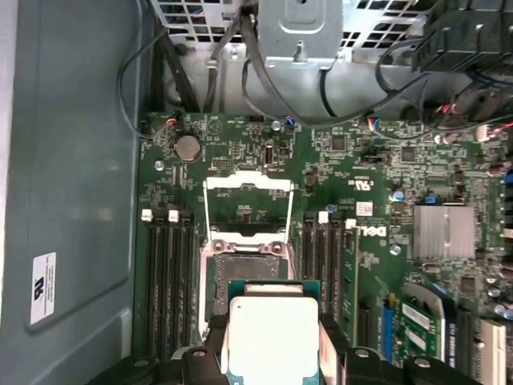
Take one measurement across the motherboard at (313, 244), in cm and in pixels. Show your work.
Real size ≈ 30.2 cm
Edges: (136, 232), (504, 258)
Size in the image = √((504 − 136)² + (258 − 232)²) = 369 px
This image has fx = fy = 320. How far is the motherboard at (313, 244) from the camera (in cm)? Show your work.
Depth = focal length × real size ÷ size in the image = 320 × 30.2 ÷ 369 = 26.2 cm
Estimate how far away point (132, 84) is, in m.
0.244
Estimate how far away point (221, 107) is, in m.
0.277
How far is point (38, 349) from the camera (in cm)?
14.5
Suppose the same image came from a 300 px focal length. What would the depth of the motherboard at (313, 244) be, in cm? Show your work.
Depth = focal length × real size ÷ size in the image = 300 × 30.2 ÷ 369 = 24.6 cm
